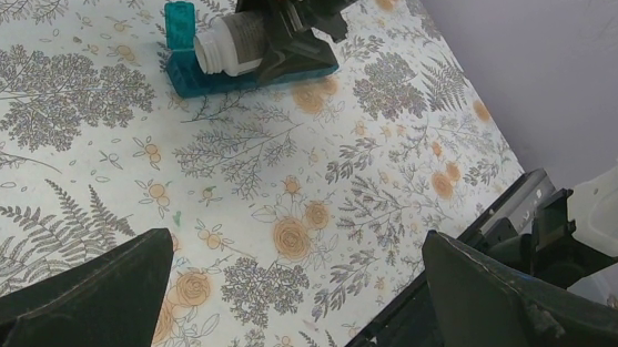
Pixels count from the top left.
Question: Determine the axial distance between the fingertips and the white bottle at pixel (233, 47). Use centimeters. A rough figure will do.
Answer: 23 cm

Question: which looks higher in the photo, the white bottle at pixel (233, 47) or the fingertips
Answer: the white bottle at pixel (233, 47)

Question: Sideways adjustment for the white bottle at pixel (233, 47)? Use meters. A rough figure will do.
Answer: left by 0.06 m

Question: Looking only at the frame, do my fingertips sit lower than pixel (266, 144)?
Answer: yes

